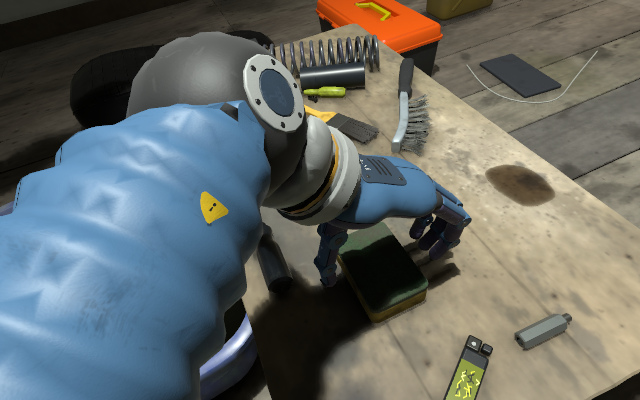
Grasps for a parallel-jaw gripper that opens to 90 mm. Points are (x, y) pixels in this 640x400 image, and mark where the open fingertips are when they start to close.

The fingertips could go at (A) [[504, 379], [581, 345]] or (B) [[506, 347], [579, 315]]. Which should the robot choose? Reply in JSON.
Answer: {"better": "B", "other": "misses"}

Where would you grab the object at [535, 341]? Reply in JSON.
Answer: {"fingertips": [[527, 312], [560, 349]]}

